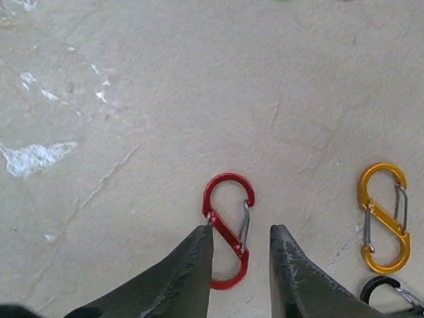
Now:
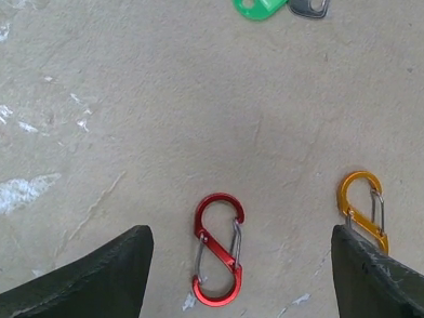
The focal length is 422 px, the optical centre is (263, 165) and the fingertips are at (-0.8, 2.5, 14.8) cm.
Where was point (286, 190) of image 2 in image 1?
[302, 177]
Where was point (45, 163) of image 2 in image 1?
[63, 131]
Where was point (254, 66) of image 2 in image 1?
[277, 46]
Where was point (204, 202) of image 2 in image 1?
[214, 182]
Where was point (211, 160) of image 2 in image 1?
[226, 140]
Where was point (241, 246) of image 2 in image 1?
[250, 231]
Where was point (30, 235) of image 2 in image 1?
[44, 199]
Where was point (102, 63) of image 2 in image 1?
[123, 36]
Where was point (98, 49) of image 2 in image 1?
[121, 22]
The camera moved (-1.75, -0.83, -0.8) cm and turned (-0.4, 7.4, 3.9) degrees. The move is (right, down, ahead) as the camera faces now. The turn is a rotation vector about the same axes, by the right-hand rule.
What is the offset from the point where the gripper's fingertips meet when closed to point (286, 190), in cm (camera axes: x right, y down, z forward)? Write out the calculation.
Match in image 1: (302, 177)
Lens distortion: small
Corrected for the turn = (302, 177) rotated by (0.4, -7.4, -3.9) degrees = (248, 173)
Disparity in x = 248 - 286 = -38 px
Pixels from centre = 248 - 263 = -15 px
Depth = (focal length * move right - pixels from centre * move ahead) / disparity = (422 * (-1.75) - (-15) * (-0.8)) / (-38) = (-738.5 - 12) / (-38) = -750.5 / (-38) = 19.8 cm
Right of the camera = (x - centre x) * depth / focal length = (286 - 263) * 19.8 / 422 = 1.1 cm
Down from the camera = (y - centre y) * depth / focal length = (190 - 165) * 19.8 / 422 = 1.2 cm
Offset = (right, down, depth) - fingertips = (1.1, 1.2, 19.8) - (-0.8, 2.5, 14.8) = (1.9, -1.3, 5.0) cm
Between the fingers? no
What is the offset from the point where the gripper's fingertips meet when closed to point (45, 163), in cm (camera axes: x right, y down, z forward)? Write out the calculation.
Match in image 1: (63, 131)
Lens distortion: small
Corrected for the turn = (63, 131) rotated by (0.4, -7.4, -3.9) degrees = (-11, 142)
Disparity in x = -11 - 45 = -56 px
Pixels from centre = -11 - 263 = -274 px
Depth = (focal length * move right - pixels from centre * move ahead) / disparity = (422 * (-1.75) - (-274) * (-0.8)) / (-56) = (-738.5 - 219.2) / (-56) = -957.7 / (-56) = 17.1 cm
Right of the camera = (x - centre x) * depth / focal length = (45 - 263) * 17.1 / 422 = -8.8 cm
Down from the camera = (y - centre y) * depth / focal length = (163 - 165) * 17.1 / 422 = -0.1 cm
Offset = (right, down, depth) - fingertips = (-8.8, -0.1, 17.1) - (-0.8, 2.5, 14.8) = (-8.0, -2.6, 2.3) cm
Between the fingers? no
